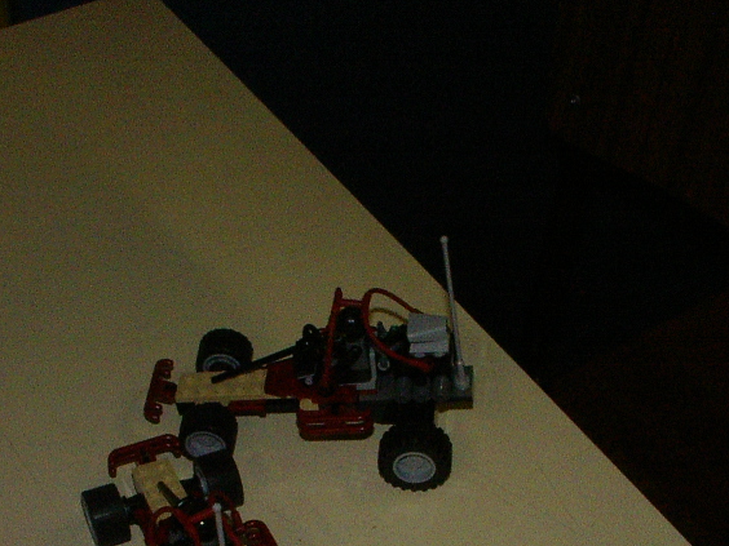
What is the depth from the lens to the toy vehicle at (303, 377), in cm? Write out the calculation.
Opposite edges: (147, 421), (455, 298)
True size across the line of sight ~ 13.6 cm
Apparent size = sqrt((455 - 147)**2 + (421 - 298)**2) = 332 px
Focal length ~ 1450 px
Depth = focal length * true size / apparent size = 1450 * 13.6 / 332 = 59.4 cm
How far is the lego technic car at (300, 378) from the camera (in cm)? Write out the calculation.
Opposite edges: (151, 373), (452, 454)
True size across the line of sight ~ 12.8 cm
Apparent size = sqrt((452 - 151)**2 + (454 - 373)**2) = 312 px
Depth = focal length * true size / apparent size = 1450 * 12.8 / 312 = 59.5 cm
